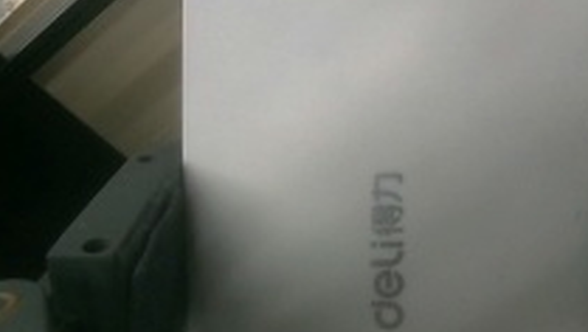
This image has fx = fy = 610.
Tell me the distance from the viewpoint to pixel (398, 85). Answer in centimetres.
9 centimetres.
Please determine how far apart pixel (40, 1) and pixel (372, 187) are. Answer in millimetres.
1346 millimetres.
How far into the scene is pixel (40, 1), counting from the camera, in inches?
50 inches.
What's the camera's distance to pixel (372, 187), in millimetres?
88 millimetres.
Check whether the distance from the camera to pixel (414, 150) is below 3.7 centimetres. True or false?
False.
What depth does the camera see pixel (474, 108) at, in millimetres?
87 millimetres.
